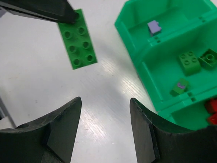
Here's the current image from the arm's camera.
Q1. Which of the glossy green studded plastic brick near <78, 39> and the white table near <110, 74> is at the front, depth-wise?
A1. the glossy green studded plastic brick

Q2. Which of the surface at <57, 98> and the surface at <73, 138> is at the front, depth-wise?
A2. the surface at <73, 138>

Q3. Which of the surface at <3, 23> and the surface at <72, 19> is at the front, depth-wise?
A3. the surface at <72, 19>

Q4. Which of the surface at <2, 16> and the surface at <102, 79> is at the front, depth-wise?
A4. the surface at <102, 79>

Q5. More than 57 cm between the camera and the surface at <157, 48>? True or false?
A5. false

